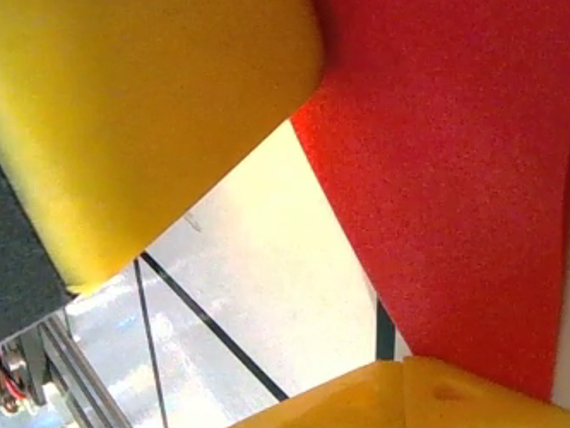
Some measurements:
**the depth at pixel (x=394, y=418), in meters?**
0.074m

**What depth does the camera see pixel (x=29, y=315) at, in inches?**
3.1in

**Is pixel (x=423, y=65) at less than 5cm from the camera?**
no

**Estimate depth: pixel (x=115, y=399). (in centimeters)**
27.5cm

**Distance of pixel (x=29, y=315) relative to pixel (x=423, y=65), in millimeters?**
50mm

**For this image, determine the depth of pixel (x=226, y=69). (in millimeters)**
75mm

